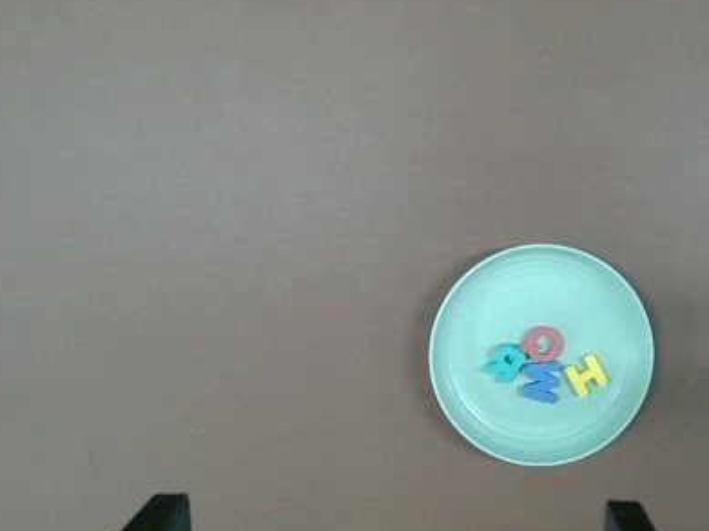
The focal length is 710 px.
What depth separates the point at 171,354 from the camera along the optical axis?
0.673 metres

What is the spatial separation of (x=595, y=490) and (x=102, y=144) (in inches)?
21.81

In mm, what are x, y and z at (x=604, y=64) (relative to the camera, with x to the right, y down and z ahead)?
(223, -180, 606)

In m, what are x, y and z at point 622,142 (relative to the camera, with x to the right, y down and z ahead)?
(0.241, -0.111, 0.608)

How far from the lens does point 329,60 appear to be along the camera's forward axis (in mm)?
637

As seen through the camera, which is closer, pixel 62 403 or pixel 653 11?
pixel 653 11

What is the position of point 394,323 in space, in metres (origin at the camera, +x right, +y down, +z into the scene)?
(0.038, 0.053, 0.645)

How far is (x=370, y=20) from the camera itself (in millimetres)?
630

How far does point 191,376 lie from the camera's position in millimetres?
672

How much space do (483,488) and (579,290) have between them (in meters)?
0.205

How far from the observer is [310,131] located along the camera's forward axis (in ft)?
2.111

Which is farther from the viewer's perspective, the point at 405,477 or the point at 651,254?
the point at 405,477

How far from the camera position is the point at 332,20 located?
2.082 feet

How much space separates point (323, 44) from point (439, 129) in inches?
5.05

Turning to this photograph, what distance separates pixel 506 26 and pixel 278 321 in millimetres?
337

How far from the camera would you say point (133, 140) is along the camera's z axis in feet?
2.180

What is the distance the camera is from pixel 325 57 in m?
0.637

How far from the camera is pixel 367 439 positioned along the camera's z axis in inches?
25.80

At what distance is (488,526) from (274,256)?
0.321m

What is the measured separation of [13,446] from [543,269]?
1.708 feet
